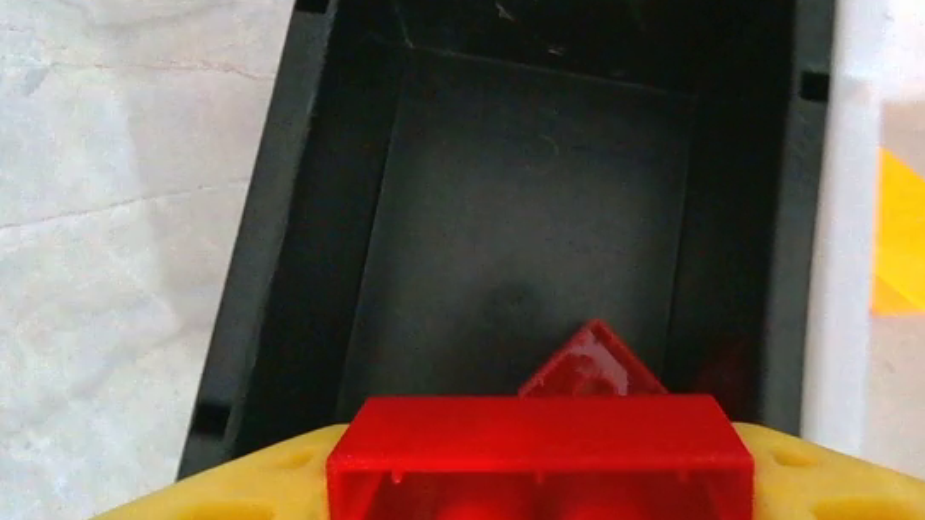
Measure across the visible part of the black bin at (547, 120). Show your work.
Real size ≈ 11.7 cm
Edges: (256, 167), (807, 267)
Size in the image = √((807 − 256)² + (267 − 167)²) = 560 px
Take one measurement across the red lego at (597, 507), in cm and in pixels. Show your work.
Real size ≈ 4.6 cm
Edges: (331, 507), (750, 507)
Size in the image = 750 − 331 = 419 px
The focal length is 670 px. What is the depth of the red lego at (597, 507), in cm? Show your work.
Distance = focal length × real size ÷ size in the image = 670 × 4.6 ÷ 419 = 7.4 cm
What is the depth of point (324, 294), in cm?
17.1
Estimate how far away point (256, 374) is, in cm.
13.2
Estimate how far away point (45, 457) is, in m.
0.198
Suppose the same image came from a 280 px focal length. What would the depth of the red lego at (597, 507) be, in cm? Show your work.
Distance = focal length × real size ÷ size in the image = 280 × 4.6 ÷ 419 = 3.1 cm
